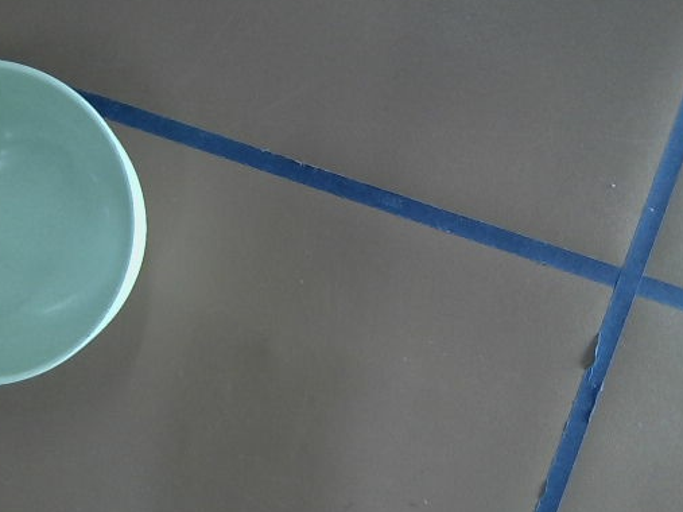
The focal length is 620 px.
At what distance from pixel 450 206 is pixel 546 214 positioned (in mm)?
46

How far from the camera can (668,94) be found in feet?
0.977

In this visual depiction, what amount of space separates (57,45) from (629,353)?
1.049 ft

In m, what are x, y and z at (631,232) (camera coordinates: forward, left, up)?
(0.298, -0.139, 0.011)

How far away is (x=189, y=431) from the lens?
0.309 m

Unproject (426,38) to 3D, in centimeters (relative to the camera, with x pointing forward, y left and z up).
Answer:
(30.5, -4.1, 10.5)

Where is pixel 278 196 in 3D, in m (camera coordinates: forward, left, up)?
(0.308, 0.031, 0.029)

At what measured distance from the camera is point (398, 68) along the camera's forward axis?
1.003ft

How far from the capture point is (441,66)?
0.999 feet

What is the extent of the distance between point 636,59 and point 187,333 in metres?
0.254

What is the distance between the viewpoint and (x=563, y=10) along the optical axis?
0.989ft

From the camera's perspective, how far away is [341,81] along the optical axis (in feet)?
1.008

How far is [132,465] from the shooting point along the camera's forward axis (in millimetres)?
310

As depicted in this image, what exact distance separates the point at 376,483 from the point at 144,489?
0.382ft

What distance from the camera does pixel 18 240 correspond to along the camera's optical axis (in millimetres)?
300

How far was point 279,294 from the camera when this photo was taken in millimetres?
307

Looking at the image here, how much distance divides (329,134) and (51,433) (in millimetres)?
205

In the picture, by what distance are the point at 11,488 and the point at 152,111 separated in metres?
0.204
